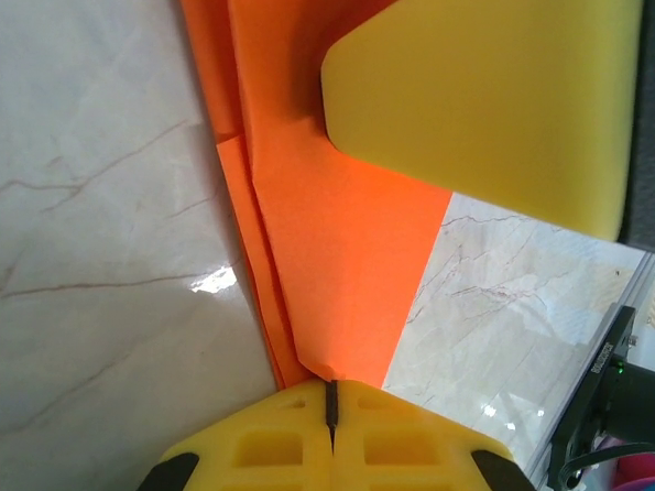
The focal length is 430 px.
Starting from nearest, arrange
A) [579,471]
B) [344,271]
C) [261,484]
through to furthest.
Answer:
[261,484], [344,271], [579,471]

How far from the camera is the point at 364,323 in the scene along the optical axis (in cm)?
10.0

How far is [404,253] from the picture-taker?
0.345ft

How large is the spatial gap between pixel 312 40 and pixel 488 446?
0.068m

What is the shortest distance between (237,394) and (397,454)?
0.097 ft

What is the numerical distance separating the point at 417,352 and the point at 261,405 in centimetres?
6.1

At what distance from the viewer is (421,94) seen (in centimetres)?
5.2

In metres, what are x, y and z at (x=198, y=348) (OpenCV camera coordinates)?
(-0.021, 0.017, 0.070)

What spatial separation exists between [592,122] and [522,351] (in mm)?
185

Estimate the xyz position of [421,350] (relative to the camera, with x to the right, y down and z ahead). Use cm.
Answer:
(2.7, 3.1, 12.6)

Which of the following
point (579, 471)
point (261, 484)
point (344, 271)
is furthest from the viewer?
point (579, 471)

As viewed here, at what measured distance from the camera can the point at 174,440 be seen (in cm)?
7.0

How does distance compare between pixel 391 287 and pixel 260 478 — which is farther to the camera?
pixel 391 287

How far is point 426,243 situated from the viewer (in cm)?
11.2

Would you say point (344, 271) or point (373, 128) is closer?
point (373, 128)

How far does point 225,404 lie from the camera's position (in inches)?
3.00

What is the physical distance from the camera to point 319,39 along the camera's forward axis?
0.069 m

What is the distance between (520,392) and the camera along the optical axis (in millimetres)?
214

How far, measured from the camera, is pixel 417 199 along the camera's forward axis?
104 millimetres

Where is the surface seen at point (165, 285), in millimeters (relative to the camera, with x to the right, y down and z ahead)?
(-24, 6, 63)

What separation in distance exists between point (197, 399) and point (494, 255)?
0.382ft

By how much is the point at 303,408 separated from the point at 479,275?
0.298 ft
